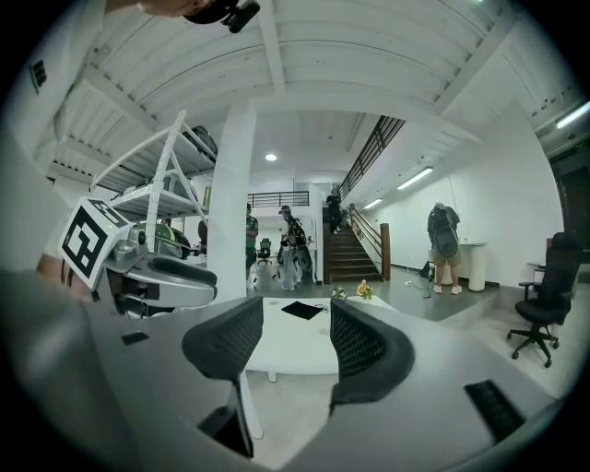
1. What's the camera depth reading for the spot at (221, 180)? Answer in feet. Answer in JSON.
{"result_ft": 3.3}
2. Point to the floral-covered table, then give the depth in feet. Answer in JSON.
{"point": null, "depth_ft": null}
3. Less than 5.4 ft between the lens and the spot at (384, 129)? Answer in JSON.
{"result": false}
4. Point to the stairs, then give the depth in feet. Answer in JSON.
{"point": [360, 254], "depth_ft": 11.7}
